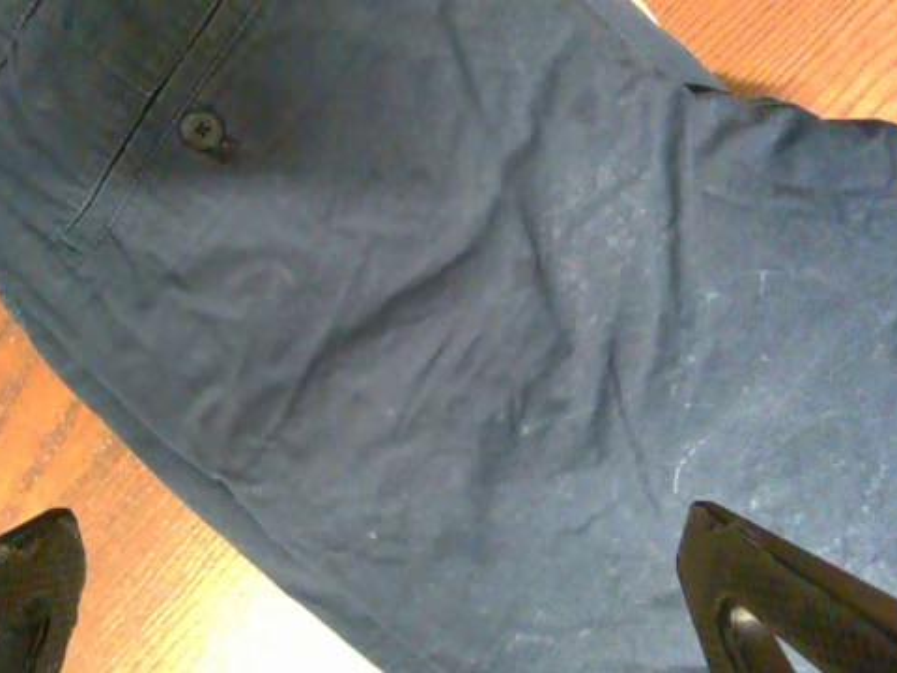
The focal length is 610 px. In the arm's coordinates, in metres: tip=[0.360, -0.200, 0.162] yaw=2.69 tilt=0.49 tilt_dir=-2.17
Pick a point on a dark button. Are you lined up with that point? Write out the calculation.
Dark button: pixel (200, 122)
Where the gripper would land: (347, 440)
Error right in the picture ~ -0.059 m
Error up in the picture ~ 0.124 m
Picture right, in the arm's axes = (cos(yaw), sin(yaw)) = (cos(2.69), sin(2.69)) = (-0.900, 0.436)
Picture up, in the arm's axes = (-sin(yaw), cos(yaw)) = (-0.436, -0.900)
Move = error right * picture right + error up * picture up = -0.059 * (-0.900, 0.436) + 0.124 * (-0.436, -0.900) = (-0.001, -0.137) m
Goal = tip + move = (0.360, -0.200) + (-0.001, -0.137) = (0.359, -0.337) m
Length of the move = sqrt((-0.001)**2 + (-0.137)**2) = 0.137 m
Lined up (within 0.02 m)? 0.137 >= 0.02, so no
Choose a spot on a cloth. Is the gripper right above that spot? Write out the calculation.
Cloth: pixel (479, 296)
Where the gripper would land: (347, 440)
Error right in the picture ~ 0.052 m
Error up in the picture ~ 0.060 m
Picture right, in the arm's axes = (cos(yaw), sin(yaw)) = (cos(2.69), sin(2.69)) = (-0.900, 0.436)
Picture up, in the arm's axes = (-sin(yaw), cos(yaw)) = (-0.436, -0.900)
Move = error right * picture right + error up * picture up = 0.052 * (-0.900, 0.436) + 0.060 * (-0.436, -0.900) = (-0.073, -0.031) m
Goal = tip + move = (0.360, -0.200) + (-0.073, -0.031) = (0.287, -0.231) m
Length of the move = sqrt((-0.073)**2 + (-0.031)**2) = 0.079 m
Lined up (within 0.02 m)? 0.079 >= 0.02, so no
